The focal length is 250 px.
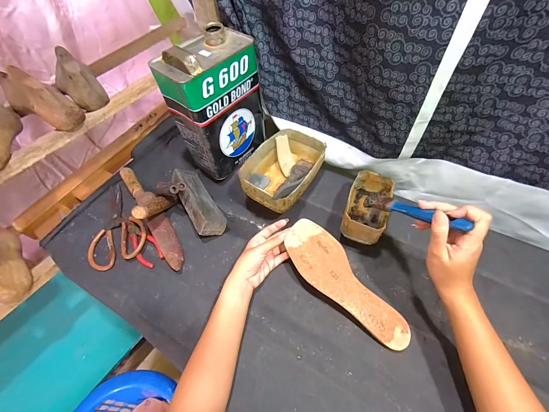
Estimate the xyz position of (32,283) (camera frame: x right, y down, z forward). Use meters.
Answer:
(-0.470, 0.150, 0.489)

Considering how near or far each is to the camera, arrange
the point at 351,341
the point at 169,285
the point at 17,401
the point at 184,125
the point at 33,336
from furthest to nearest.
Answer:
1. the point at 33,336
2. the point at 17,401
3. the point at 184,125
4. the point at 169,285
5. the point at 351,341

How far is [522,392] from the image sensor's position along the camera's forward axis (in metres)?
0.269

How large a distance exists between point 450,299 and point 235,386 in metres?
0.311

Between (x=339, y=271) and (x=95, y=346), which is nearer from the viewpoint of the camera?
(x=339, y=271)

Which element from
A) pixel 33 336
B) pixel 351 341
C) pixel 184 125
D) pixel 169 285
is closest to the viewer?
pixel 351 341

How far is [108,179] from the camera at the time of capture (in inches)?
23.47

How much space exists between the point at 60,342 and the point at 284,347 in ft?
2.127

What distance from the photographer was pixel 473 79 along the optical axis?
466 mm

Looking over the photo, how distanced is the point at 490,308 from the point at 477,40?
0.444 meters

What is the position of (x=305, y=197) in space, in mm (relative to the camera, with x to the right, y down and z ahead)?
(66, -18, 538)

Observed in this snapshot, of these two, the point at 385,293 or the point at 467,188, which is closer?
the point at 385,293

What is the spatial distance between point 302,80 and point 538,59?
0.435 metres

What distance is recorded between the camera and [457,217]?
302 mm

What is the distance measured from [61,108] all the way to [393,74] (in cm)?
58.4

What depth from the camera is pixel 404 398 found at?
1.124 ft

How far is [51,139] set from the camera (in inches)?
16.60

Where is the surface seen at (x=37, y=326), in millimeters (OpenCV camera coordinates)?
(-642, 326, 683)

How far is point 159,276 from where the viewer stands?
45.9 cm

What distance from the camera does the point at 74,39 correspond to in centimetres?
76.0

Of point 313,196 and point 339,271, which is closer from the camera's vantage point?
point 339,271

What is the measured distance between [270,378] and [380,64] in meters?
0.578

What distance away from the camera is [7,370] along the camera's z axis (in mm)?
623
